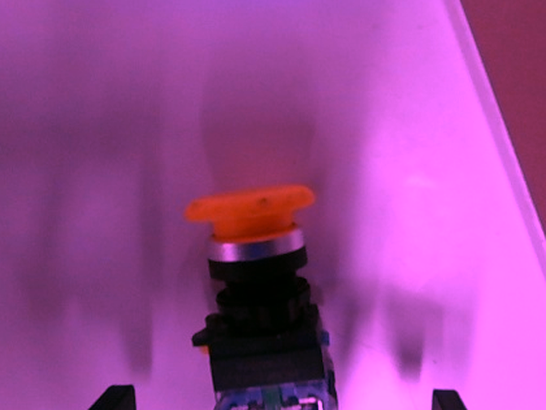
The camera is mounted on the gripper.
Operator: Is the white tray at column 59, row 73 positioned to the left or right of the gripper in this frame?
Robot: left
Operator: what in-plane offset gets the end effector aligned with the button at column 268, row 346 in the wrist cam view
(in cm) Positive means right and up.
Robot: (-0.5, 2.2)
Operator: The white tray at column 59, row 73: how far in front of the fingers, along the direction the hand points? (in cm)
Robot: 1.6
